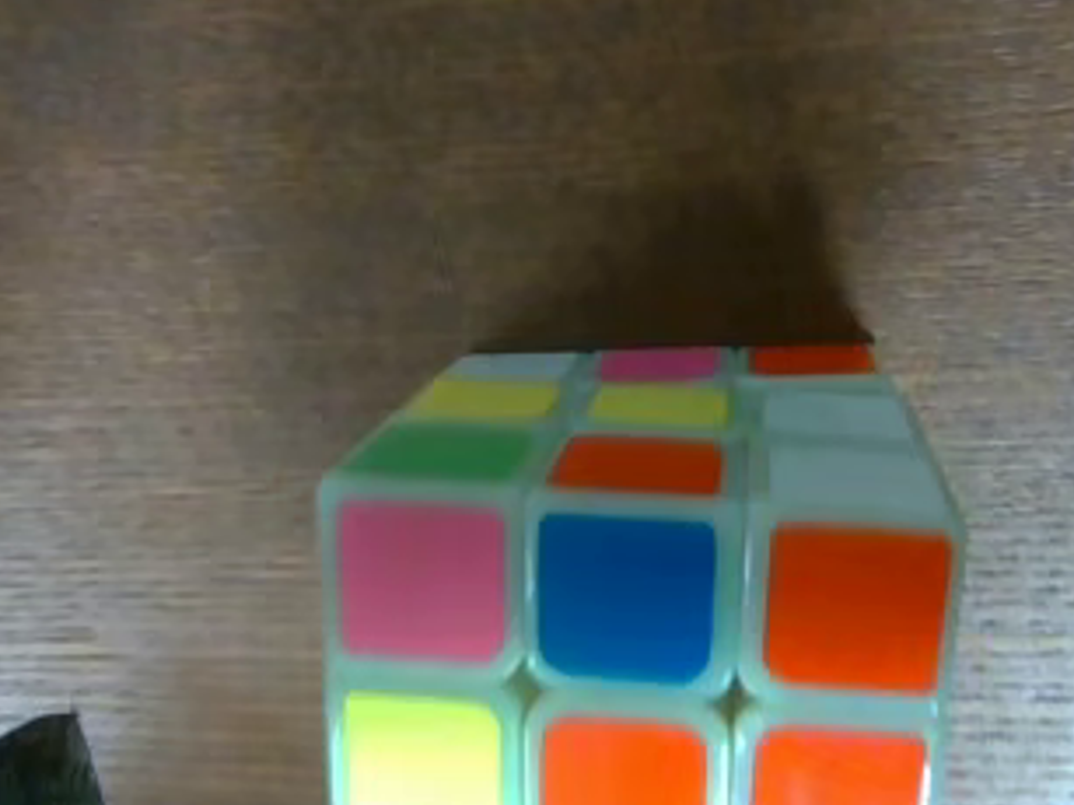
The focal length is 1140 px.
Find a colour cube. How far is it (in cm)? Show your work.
Pixel: (645, 540)
Opposite edges: (327, 672), (946, 672)
Apparent size = 946 - 327 = 619 px
Actual size ≈ 5.4 cm
Distance from the camera = focal length × actual size / apparent size = 1140 × 5.4 / 619 = 9.9 cm
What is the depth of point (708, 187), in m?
0.145
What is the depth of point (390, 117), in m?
0.147
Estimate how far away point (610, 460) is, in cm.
10.5
